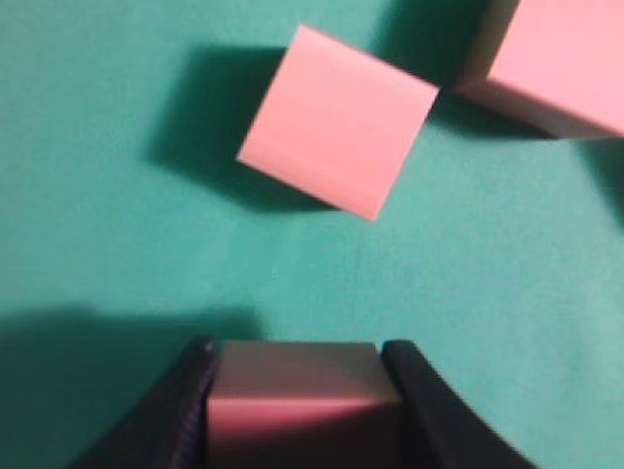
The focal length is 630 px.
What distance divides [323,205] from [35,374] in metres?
0.08

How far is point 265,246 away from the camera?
154mm

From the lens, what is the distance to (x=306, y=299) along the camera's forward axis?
157 millimetres

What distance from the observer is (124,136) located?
0.15m

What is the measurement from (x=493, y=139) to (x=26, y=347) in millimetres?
125

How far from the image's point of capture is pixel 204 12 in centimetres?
14.9

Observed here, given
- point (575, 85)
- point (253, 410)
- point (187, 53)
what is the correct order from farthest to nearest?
1. point (187, 53)
2. point (575, 85)
3. point (253, 410)

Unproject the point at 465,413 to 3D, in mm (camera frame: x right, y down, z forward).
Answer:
(22, 25, 91)

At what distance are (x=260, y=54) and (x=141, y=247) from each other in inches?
2.17

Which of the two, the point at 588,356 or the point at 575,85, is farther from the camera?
the point at 588,356

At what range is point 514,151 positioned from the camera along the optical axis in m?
0.16

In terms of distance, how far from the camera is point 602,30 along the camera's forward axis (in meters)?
0.12

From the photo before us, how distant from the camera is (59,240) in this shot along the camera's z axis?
151 mm

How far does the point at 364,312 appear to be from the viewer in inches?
6.23

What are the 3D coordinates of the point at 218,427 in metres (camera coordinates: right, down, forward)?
(-0.014, 0.029, 0.096)

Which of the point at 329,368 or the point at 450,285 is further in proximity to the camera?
the point at 450,285

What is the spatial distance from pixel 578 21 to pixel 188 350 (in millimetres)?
97

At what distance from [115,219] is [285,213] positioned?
4.1cm

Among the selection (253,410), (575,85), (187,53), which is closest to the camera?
(253,410)

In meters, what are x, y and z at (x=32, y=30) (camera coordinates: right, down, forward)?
(-0.066, -0.049, 0.147)

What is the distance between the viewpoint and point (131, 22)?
148 mm

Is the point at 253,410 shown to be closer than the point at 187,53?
Yes
